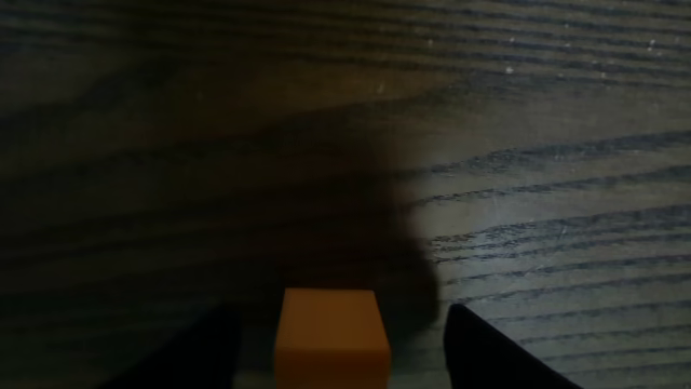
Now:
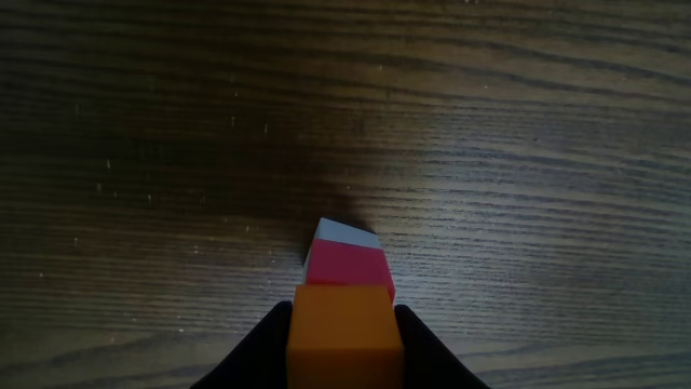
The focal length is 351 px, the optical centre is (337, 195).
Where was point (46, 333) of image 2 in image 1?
[260, 74]
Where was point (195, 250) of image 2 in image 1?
out of view
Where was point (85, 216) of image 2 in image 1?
out of view
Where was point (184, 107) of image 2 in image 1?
out of view
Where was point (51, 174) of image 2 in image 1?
out of view
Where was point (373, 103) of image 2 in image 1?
out of view
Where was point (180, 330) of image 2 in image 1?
[502, 73]
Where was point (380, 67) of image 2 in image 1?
out of view
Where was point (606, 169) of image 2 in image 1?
out of view
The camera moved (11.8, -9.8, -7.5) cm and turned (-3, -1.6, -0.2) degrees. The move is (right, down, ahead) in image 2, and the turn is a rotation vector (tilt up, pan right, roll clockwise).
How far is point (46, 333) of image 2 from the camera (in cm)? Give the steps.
Match in image 1: (260, 74)
Lens distortion: small
With the camera's turn undone = (260, 74) rotated by (3, 1.6, 0.2) degrees = (269, 54)
Disparity in y = 54 - 333 = -279 px
Pixels from centre = 54 - 195 = -141 px
Depth = (focal length * move down - pixels from centre * move ahead) / disparity = (351 * (-9.8) - (-141) * (-7.5)) / (-279) = (-3439.8 - 1057.5) / (-279) = -4497.3 / (-279) = 16.1 cm
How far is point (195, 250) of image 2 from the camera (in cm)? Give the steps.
Match in image 1: out of view, so can't triangulate
Depth ~ 15.1 cm
